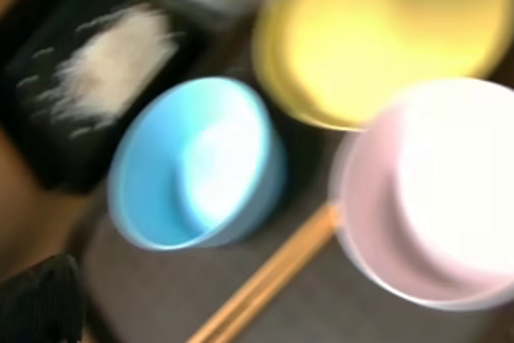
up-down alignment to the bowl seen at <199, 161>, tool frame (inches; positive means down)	5.1
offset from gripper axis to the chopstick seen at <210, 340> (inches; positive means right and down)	-3.0, 7.8
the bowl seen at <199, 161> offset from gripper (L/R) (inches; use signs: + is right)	-3.9
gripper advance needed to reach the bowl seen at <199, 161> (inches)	10.6
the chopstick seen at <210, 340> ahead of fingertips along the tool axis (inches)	6.5
